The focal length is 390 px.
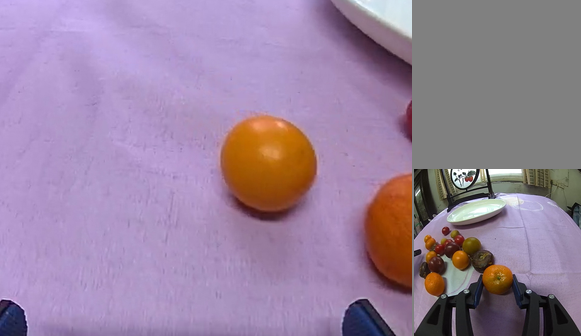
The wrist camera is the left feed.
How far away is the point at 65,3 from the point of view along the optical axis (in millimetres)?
277

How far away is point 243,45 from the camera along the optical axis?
23.3cm

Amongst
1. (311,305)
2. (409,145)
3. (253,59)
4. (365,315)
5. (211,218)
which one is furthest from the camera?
(253,59)

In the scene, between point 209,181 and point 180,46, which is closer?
point 209,181

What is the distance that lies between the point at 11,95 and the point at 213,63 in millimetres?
121

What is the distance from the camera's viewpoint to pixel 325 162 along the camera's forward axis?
0.174 metres

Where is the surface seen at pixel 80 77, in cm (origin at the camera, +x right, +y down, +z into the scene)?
(-7.3, -5.4, 21.5)

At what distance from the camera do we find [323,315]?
0.424 ft

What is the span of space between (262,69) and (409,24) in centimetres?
13.8

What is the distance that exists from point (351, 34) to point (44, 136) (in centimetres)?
20.7

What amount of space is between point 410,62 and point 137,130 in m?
0.162

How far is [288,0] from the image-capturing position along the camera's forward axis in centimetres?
27.2

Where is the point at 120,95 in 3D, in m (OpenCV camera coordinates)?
(-0.046, -0.039, 0.204)

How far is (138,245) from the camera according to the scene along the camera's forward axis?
148 mm

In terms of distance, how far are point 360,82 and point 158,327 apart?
17.3 centimetres

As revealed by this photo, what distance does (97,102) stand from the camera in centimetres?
20.1

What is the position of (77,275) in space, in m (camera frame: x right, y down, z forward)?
(-0.049, 0.041, 0.140)

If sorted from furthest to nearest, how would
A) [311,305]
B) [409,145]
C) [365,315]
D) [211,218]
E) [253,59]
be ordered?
[253,59] > [409,145] > [211,218] > [311,305] > [365,315]

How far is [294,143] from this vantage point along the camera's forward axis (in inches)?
5.61

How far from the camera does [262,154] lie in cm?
14.1

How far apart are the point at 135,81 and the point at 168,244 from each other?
0.340 feet

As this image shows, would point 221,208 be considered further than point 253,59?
No
